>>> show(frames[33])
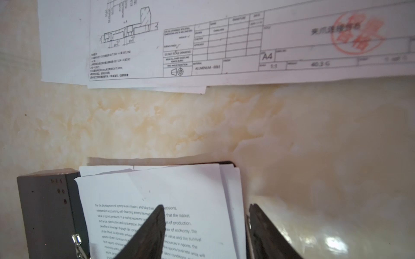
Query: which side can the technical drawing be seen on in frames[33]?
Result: left
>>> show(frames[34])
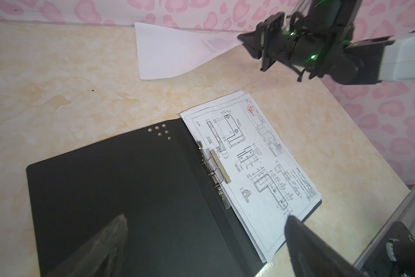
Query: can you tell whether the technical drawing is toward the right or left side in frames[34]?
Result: right
